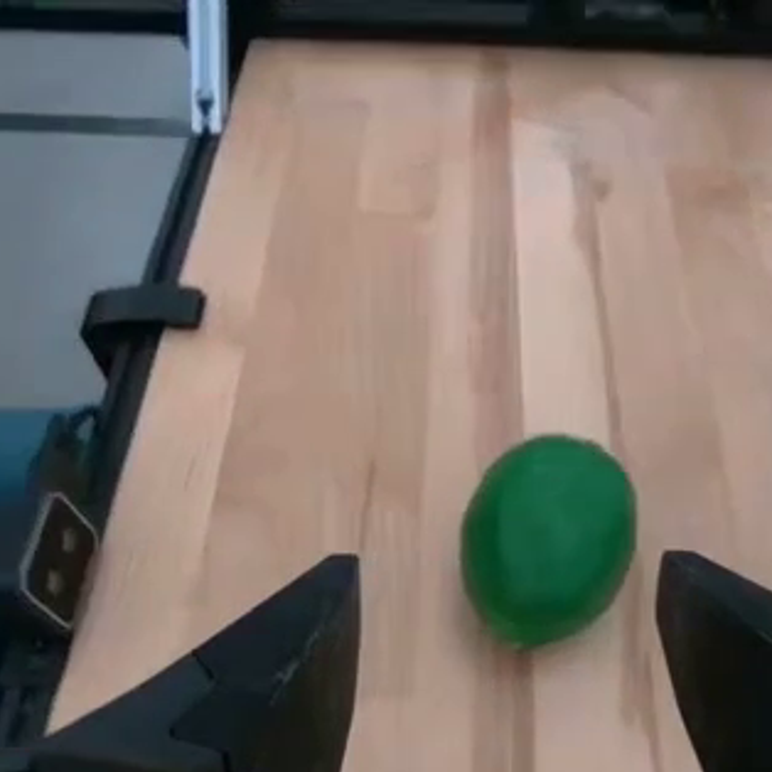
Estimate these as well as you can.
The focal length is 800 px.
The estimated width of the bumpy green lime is 6.5 cm.
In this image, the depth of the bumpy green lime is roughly 29.4 cm.
